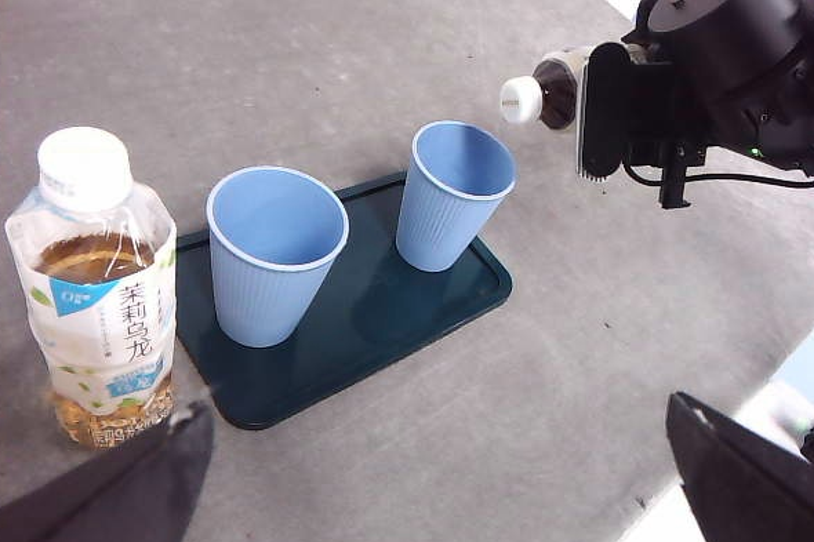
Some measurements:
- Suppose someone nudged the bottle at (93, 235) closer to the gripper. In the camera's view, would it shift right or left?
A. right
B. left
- A. right
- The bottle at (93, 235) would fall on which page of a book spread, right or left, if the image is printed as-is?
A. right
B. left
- B. left
